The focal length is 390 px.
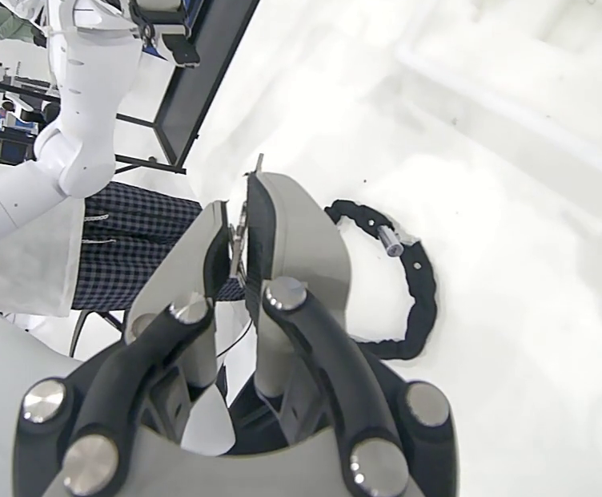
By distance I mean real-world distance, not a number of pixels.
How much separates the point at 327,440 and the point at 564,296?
39.9cm

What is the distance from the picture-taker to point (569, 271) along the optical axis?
0.385 m

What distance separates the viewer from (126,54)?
0.444 m

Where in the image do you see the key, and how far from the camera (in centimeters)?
(236,240), 11.5 centimeters

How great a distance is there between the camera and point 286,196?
0.100 meters

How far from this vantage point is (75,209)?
2.925 ft

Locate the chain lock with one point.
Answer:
(406, 295)

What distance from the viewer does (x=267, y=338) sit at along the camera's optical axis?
88mm

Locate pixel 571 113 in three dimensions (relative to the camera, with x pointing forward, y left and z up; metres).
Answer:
(0.355, -0.243, 0.120)

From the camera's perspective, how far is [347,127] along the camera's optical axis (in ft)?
1.882

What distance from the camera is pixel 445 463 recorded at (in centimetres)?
7.2

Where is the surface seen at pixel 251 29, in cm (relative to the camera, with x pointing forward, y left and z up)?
(76.3, 10.6, 46.2)

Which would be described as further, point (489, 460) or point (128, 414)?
point (489, 460)

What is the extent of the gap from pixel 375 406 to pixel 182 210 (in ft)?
3.804

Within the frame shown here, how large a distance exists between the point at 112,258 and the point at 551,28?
1.004 metres

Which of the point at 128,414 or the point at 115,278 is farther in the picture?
the point at 115,278

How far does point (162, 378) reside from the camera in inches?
2.92

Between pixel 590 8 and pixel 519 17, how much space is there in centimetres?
6.1

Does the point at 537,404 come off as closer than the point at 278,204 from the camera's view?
No
